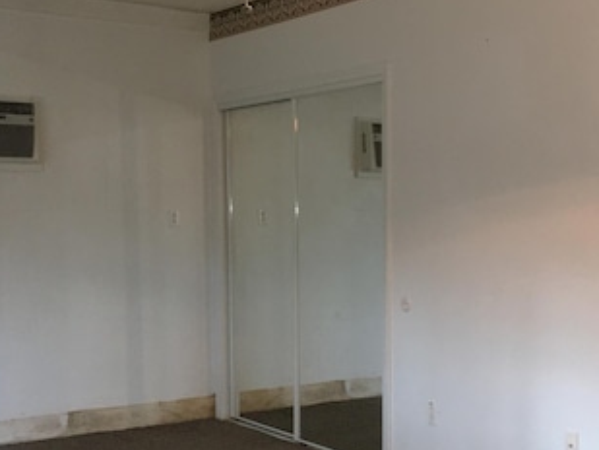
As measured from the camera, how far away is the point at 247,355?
5776 millimetres

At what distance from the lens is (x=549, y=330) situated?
3636 millimetres

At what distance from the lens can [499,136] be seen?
3.86m

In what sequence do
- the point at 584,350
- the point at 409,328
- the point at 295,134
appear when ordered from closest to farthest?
the point at 584,350, the point at 409,328, the point at 295,134

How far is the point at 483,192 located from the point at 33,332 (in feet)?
9.54

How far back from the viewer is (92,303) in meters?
5.61

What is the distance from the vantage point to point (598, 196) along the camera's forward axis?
3.43 meters

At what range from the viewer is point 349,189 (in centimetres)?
482

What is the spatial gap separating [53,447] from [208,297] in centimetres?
134

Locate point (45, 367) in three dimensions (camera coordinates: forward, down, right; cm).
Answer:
(547, 85, -149)

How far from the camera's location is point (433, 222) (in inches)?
166

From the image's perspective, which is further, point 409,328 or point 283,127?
point 283,127

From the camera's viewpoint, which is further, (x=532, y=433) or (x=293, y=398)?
(x=293, y=398)

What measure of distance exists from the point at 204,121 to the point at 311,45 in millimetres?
1239

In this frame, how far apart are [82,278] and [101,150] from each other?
79cm

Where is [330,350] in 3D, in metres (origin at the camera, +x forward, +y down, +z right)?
(5.00, 0.70, 0.18)

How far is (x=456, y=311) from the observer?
161 inches

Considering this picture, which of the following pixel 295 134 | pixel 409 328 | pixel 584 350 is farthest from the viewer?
pixel 295 134

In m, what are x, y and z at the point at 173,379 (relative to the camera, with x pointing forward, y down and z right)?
(5.87, 0.99, -0.80)

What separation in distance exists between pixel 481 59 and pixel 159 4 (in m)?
2.52

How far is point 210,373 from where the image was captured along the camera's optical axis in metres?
5.98

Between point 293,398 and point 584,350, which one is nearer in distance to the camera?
point 584,350

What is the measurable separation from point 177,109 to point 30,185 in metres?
1.06
